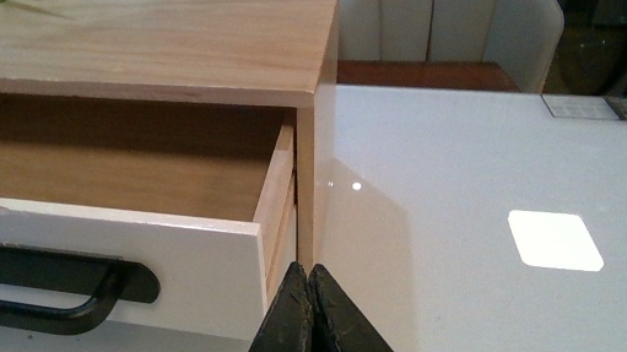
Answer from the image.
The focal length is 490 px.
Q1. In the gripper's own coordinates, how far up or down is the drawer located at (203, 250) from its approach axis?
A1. 0.076 m down

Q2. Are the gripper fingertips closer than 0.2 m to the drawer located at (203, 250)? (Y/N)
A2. Y

